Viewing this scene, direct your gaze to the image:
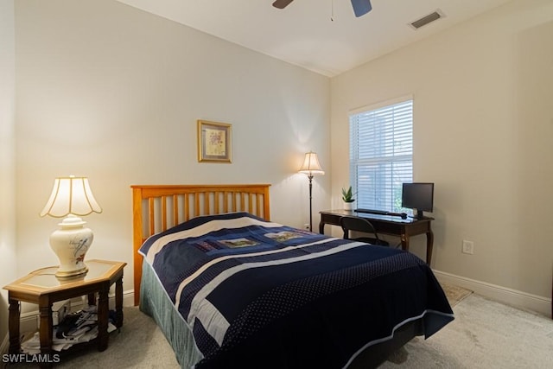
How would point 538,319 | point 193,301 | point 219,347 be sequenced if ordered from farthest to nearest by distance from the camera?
1. point 538,319
2. point 193,301
3. point 219,347

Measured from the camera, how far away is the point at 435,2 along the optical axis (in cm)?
235

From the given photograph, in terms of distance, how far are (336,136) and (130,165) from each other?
2.73 m

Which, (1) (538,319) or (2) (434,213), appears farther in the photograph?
(2) (434,213)

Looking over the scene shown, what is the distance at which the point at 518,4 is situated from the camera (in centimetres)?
231

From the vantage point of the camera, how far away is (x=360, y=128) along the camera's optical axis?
3686 millimetres

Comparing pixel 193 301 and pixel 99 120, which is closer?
pixel 193 301

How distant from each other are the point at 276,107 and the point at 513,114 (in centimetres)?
233

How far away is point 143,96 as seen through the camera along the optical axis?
2.43m

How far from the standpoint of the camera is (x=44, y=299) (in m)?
1.48

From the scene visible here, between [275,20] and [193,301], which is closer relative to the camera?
[193,301]

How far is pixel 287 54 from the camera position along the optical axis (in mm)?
3291

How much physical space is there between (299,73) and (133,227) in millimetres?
2746

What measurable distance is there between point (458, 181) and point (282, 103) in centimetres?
215

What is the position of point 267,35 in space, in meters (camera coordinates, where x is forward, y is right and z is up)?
(2.86, -0.10, 1.59)

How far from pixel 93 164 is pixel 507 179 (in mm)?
3550

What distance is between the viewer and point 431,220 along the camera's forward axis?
2805 millimetres

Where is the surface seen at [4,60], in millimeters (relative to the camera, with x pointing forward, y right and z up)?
(1719, -1743, 793)

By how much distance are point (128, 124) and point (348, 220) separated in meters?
2.30

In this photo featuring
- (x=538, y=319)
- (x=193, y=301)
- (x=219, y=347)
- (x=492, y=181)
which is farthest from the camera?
(x=492, y=181)

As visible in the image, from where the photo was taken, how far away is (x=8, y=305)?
1.73 meters

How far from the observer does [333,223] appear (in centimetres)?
326

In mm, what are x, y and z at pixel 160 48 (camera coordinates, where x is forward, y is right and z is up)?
(2531, -1098, 1282)
